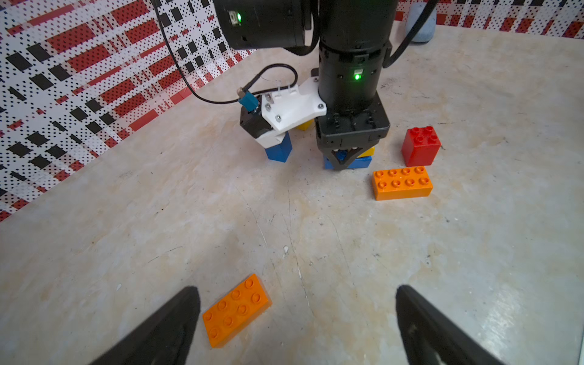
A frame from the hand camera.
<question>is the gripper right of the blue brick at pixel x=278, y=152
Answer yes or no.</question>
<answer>yes</answer>
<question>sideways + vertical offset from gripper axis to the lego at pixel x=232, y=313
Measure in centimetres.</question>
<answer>To center the lego at pixel x=232, y=313 on the tool axis, the gripper moves 6.3 centimetres to the left and 11.6 centimetres down.</answer>
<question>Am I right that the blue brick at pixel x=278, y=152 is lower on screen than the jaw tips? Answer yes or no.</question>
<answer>No.</answer>
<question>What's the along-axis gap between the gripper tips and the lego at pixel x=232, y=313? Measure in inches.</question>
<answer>Moving straight along its axis, the tool tip reaches the level of the lego at pixel x=232, y=313 after 2.5 inches.</answer>
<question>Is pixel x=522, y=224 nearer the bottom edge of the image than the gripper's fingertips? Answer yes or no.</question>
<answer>No.</answer>
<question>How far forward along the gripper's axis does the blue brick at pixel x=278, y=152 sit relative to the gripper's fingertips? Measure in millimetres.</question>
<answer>Moving straight along its axis, the tool tip reaches the level of the blue brick at pixel x=278, y=152 after 242 millimetres.</answer>
